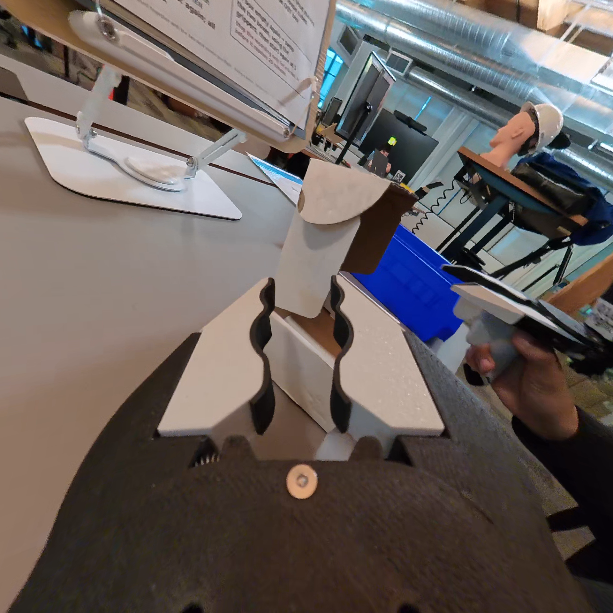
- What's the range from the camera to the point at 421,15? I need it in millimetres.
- 4004 millimetres
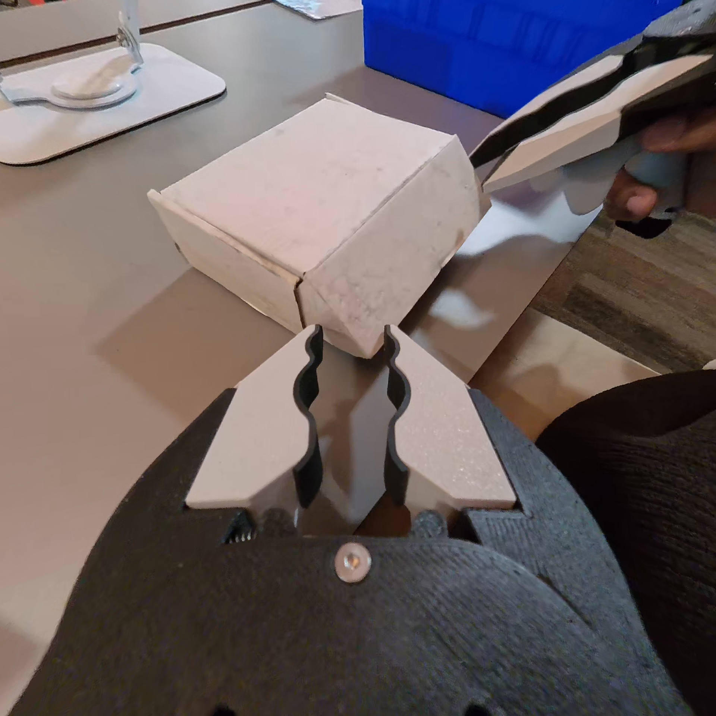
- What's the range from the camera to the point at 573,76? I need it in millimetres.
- 191 millimetres
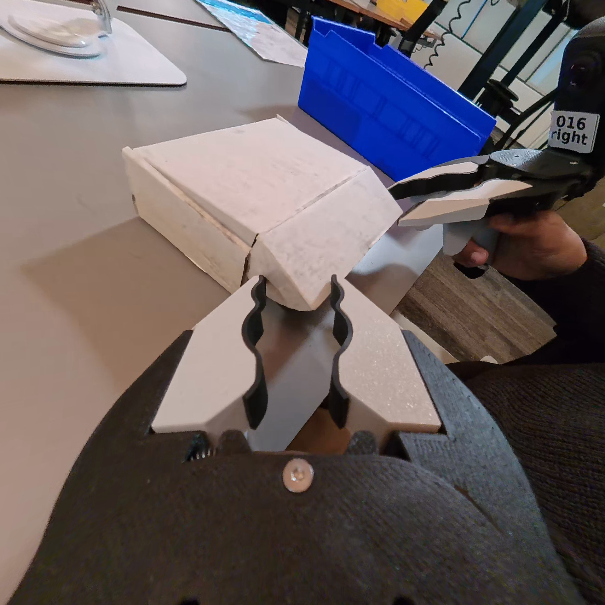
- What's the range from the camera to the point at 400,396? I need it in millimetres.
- 70 millimetres
